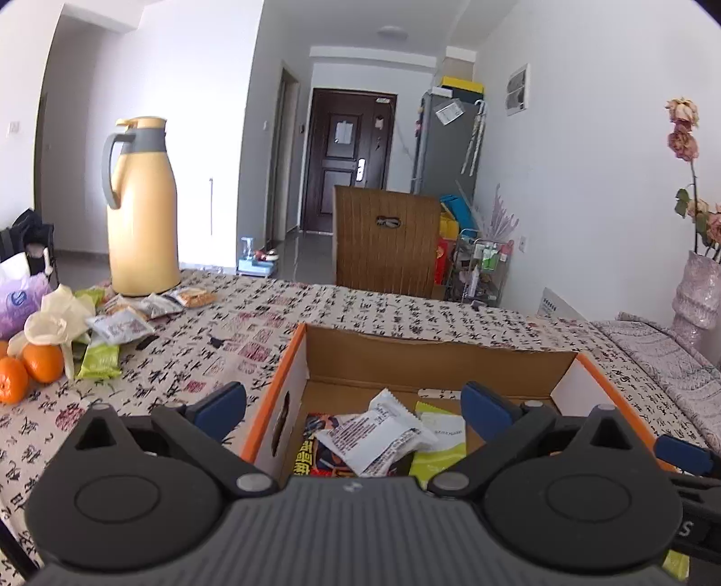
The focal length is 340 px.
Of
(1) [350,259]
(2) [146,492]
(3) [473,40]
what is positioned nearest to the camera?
(2) [146,492]

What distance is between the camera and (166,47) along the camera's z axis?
1991mm

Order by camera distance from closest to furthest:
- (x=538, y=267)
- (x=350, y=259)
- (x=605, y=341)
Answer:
(x=605, y=341) → (x=350, y=259) → (x=538, y=267)

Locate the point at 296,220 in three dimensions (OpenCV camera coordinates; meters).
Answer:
(-0.809, -1.143, 4.580)

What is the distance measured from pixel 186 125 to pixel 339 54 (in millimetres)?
2511

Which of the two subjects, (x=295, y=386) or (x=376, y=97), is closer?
(x=295, y=386)

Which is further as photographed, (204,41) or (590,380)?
(204,41)

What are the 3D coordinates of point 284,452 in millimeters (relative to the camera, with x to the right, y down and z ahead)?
(-57, 123, 253)

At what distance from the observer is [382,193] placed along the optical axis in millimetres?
1137

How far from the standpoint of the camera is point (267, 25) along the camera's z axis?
7.039 feet

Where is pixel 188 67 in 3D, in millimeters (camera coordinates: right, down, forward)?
(-1408, -1986, 2089)

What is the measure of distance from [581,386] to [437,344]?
0.601 ft

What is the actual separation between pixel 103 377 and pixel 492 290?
6.942 ft

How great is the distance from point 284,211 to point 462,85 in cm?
244.3

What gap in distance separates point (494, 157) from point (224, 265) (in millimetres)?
2402

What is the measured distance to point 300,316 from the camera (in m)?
0.521

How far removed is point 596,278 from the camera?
1060 mm

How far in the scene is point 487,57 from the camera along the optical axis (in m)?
2.383

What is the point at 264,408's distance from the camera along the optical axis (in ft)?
0.702

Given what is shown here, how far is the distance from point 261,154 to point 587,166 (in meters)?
2.713

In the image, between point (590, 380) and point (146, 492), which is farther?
point (590, 380)

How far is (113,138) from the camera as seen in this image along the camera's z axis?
0.382 metres

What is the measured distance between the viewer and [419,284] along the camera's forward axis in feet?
4.012
